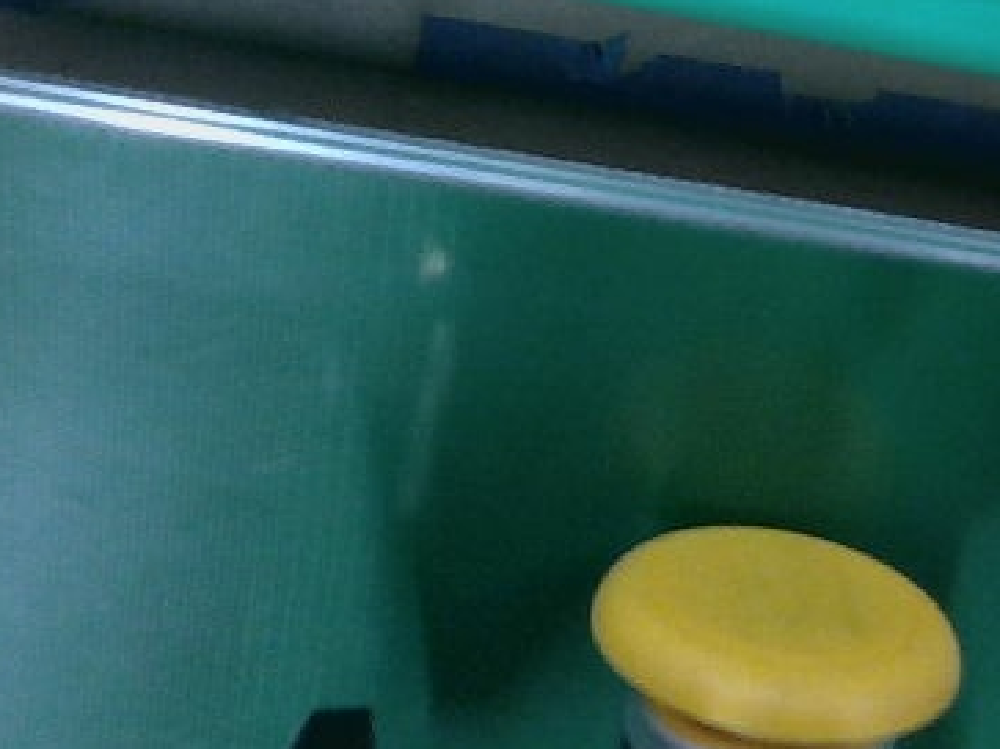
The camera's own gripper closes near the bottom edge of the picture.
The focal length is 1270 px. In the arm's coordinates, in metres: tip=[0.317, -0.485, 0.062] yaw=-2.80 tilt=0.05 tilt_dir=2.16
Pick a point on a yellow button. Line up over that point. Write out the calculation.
Yellow button: at (786, 640)
Spot straight below the gripper: (733, 745)
Offset right in the image ≈ 0.004 m
Offset up in the image ≈ 0.023 m
Image right, in the arm's axes = (cos(yaw), sin(yaw)) = (cos(-2.80), sin(-2.80)) = (-0.942, -0.335)
Image up, in the arm's axes = (-sin(yaw), cos(yaw)) = (0.335, -0.942)
Move = offset right × image right + offset up × image up = 0.004 × (-0.942, -0.335) + 0.023 × (0.335, -0.942) = (0.004, -0.023) m
Target = tip + move = (0.317, -0.485) + (0.004, -0.023) = (0.321, -0.508) m
Distance to move = √(0.004² + (-0.023)²) = 0.023 m
Already lined up (within 0.02 m)? 0.023 ≥ 0.02, so no
